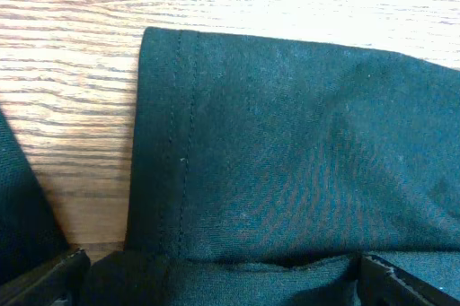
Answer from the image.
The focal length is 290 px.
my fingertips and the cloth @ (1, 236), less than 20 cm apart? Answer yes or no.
Yes.
